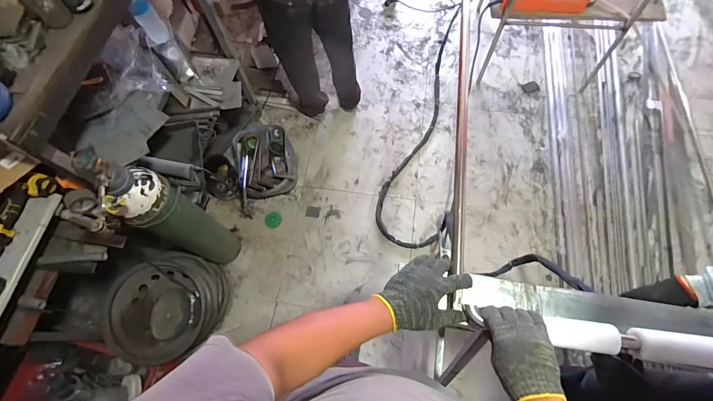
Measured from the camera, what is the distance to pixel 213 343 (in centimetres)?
39.4

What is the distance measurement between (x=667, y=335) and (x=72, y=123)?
167.0 centimetres

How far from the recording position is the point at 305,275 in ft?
5.283

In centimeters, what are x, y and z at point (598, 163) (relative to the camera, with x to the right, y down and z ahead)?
(130.0, -19.8, 180.8)

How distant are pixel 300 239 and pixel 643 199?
1754mm

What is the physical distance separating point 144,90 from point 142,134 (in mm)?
206

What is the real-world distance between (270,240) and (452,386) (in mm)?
1056

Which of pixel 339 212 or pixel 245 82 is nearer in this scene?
pixel 339 212

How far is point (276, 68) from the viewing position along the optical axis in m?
1.962

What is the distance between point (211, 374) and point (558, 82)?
230.0 cm

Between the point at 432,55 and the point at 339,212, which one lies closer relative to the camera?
the point at 339,212

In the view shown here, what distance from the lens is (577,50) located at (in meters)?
2.069

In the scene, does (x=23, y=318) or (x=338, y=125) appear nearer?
(x=23, y=318)

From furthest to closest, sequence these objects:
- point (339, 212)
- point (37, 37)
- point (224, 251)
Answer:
point (339, 212)
point (224, 251)
point (37, 37)

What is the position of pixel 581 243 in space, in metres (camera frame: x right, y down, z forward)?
(1.083, 0.208, 1.622)

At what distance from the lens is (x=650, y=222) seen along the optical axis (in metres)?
1.655

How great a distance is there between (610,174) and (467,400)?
1359 mm

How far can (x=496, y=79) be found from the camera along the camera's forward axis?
2052mm

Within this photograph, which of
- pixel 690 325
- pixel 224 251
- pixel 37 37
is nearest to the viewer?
pixel 690 325

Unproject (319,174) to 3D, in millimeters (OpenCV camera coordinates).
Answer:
(-202, -142, 1840)

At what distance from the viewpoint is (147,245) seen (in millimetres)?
1572

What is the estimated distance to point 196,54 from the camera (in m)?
1.726

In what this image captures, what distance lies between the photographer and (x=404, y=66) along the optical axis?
2.103m
